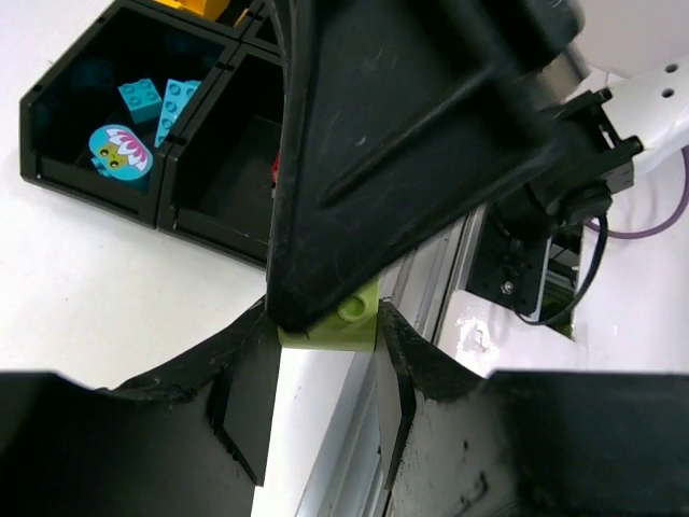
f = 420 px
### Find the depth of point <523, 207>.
15.6 inches

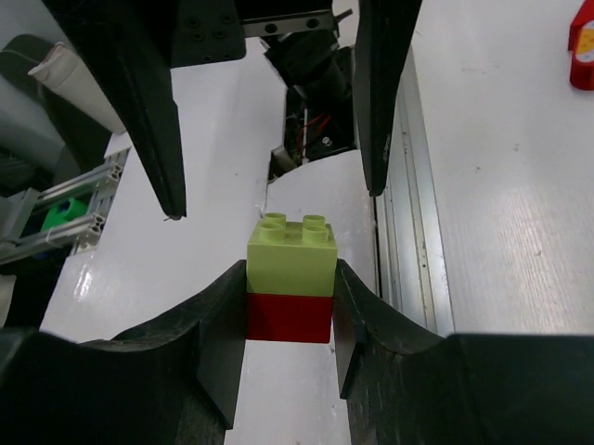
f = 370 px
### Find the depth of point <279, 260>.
5.0 inches

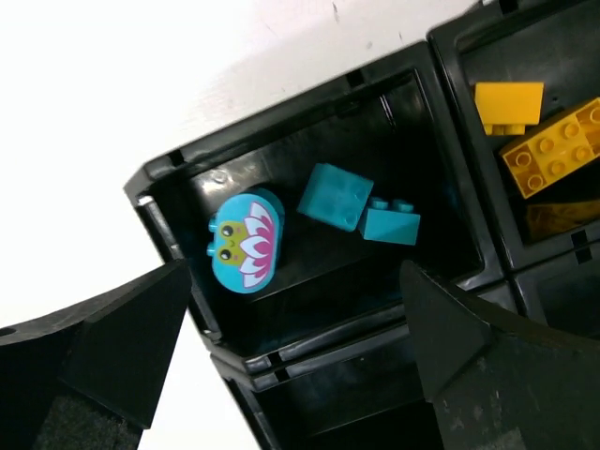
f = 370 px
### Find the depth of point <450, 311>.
3.9 inches

